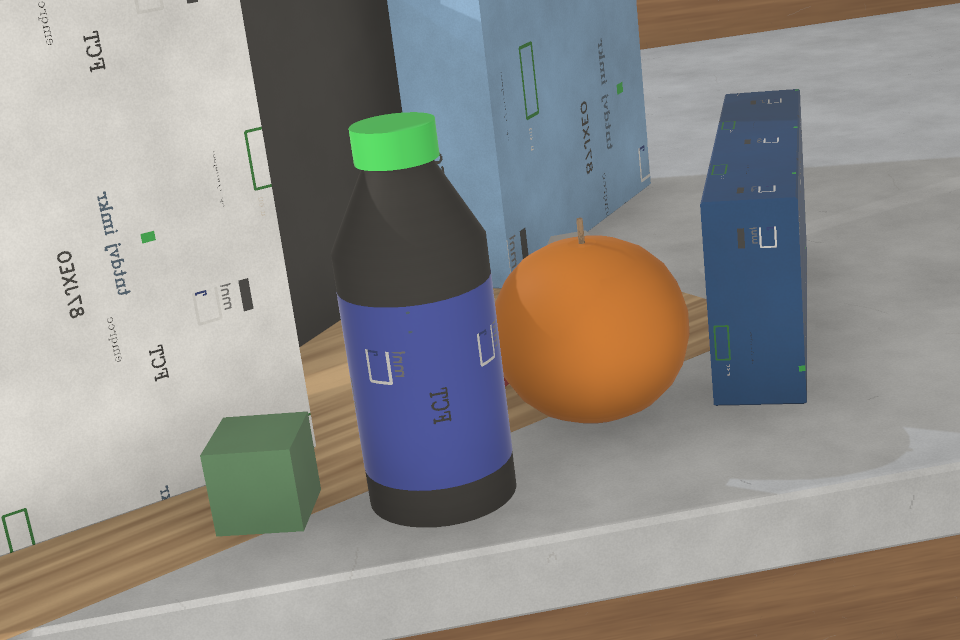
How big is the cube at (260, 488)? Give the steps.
Actual size ≈ 4.6 cm
Endpoints: (256, 415), (264, 533)
Size in pixels = √((264 − 256)² + (533 − 415)²) = 118 px
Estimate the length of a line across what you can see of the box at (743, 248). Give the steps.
Actual size ≈ 4.2 cm
Endpoints: (703, 250), (806, 246)
Size in pixels = √((806 − 703)² + (250 − 246)²) = 103 px
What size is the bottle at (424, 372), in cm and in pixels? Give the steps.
Actual size ≈ 14.7 cm
Endpoints: (391, 114), (444, 525)
Size in pixels = √((444 − 391)² + (525 − 114)²) = 414 px
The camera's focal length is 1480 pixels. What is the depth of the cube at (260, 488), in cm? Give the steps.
Depth = focal length × actual size / size in pixels = 1480 × 4.6 / 118 = 57.7 cm
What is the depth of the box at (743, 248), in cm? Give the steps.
Depth = focal length × actual size / size in pixels = 1480 × 4.2 / 103 = 60.3 cm
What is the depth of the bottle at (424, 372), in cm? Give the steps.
Depth = focal length × actual size / size in pixels = 1480 × 14.7 / 414 = 52.6 cm
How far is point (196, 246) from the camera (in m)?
0.56
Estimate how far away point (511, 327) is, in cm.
57.6
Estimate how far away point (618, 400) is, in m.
0.57
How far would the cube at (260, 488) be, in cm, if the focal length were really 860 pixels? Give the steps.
Depth = focal length × actual size / size in pixels = 860 × 4.6 / 118 = 33.5 cm
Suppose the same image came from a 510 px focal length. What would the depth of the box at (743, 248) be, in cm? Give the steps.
Depth = focal length × actual size / size in pixels = 510 × 4.2 / 103 = 20.8 cm
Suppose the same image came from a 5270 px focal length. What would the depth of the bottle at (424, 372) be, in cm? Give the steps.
Depth = focal length × actual size / size in pixels = 5270 × 14.7 / 414 = 187.1 cm
